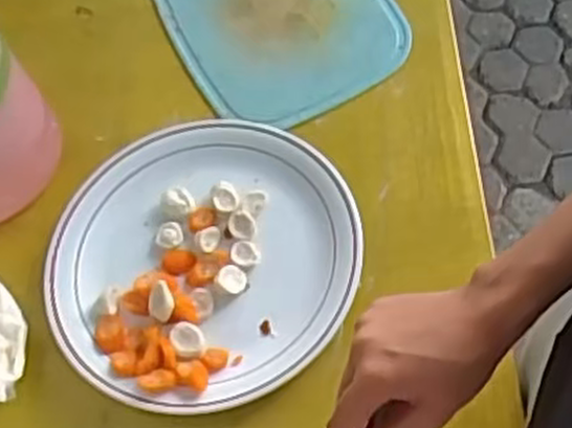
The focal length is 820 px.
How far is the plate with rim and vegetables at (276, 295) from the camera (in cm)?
61.3
